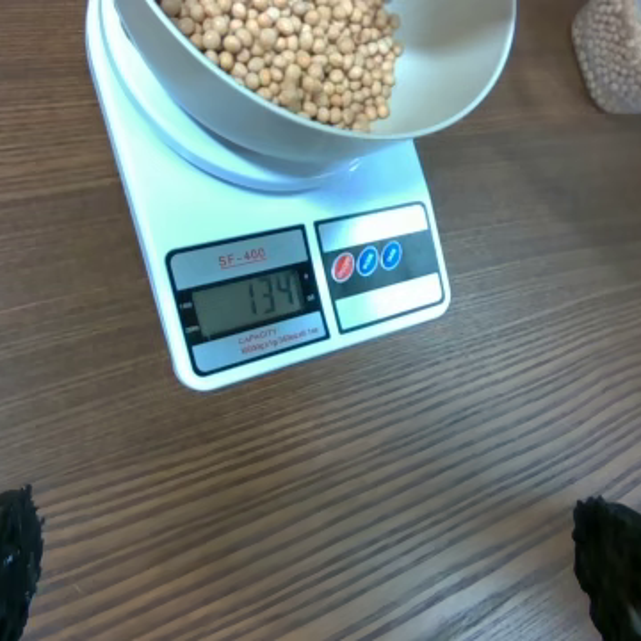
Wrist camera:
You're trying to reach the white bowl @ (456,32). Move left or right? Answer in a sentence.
Relative to my fingers, the white bowl @ (456,32) is on my right.
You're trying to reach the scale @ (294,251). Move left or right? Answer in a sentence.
Relative to my fingers, the scale @ (294,251) is on my left.
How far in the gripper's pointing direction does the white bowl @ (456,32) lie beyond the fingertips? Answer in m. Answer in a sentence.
Along the tool axis, the white bowl @ (456,32) sits beyond the tool tip by 0.220 m.
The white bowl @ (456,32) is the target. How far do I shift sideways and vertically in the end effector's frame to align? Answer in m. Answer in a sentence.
Move the gripper 0.061 m to the right and 0.075 m up.
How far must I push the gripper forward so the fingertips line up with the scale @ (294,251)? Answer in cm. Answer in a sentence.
The approach-axis offset between the TCP and the scale @ (294,251) is 18.6 cm.
